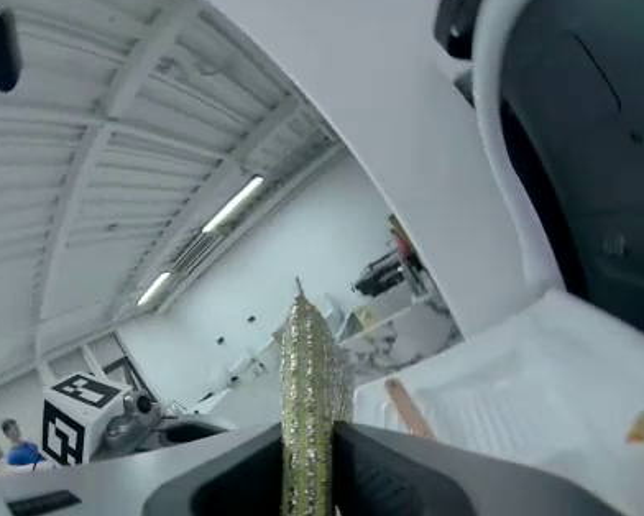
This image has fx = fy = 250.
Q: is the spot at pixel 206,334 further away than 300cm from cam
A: yes
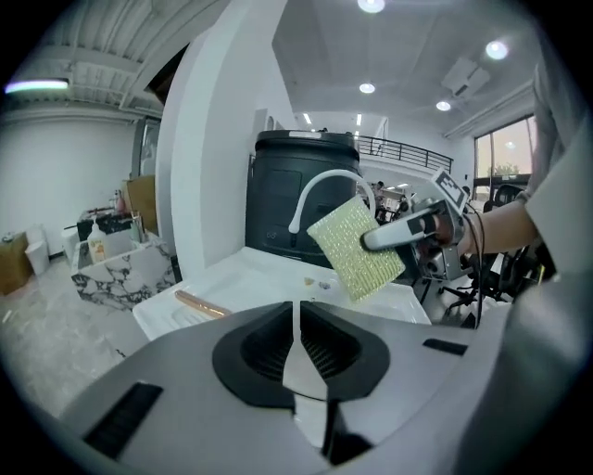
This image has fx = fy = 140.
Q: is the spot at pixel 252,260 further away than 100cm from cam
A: no
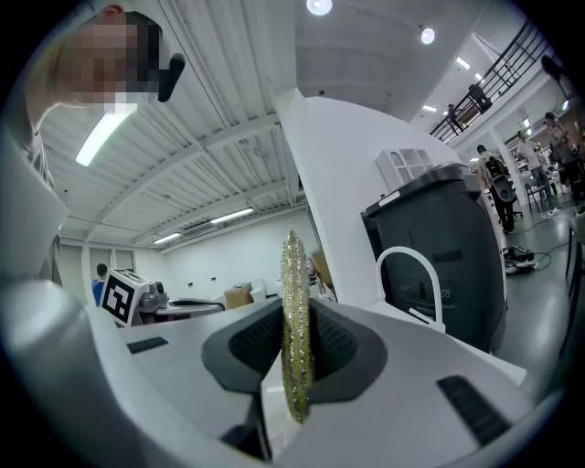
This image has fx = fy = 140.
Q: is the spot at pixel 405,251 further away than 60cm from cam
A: no
